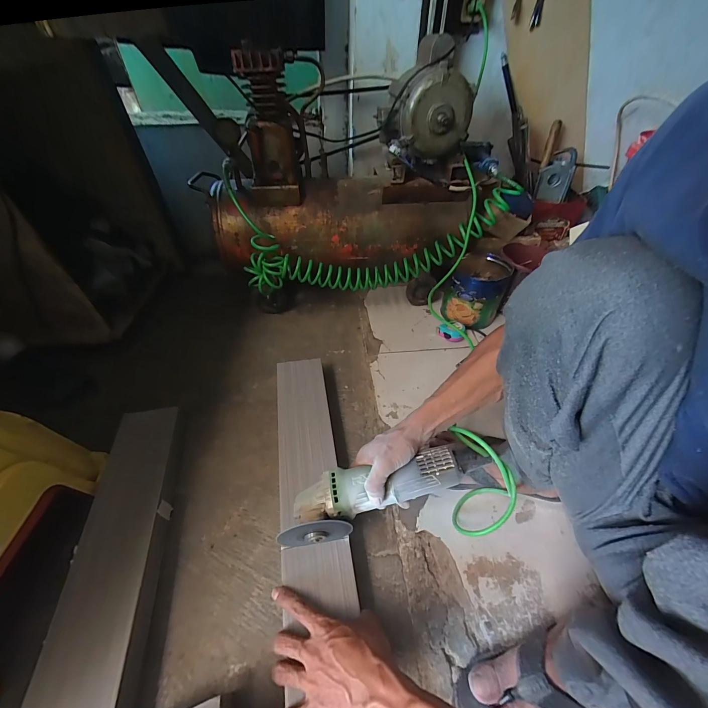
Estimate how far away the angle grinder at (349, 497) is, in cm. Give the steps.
Edges: (277, 537), (454, 453)
Real span ≈ 28.4 cm
Span in pixels = √((454 - 277)² + (537 - 453)²) = 196 px
Focal length ≈ 310 px
Distance from the camera = focal length × real span / span in pixels = 310 × 28.4 / 196 = 44.9 cm
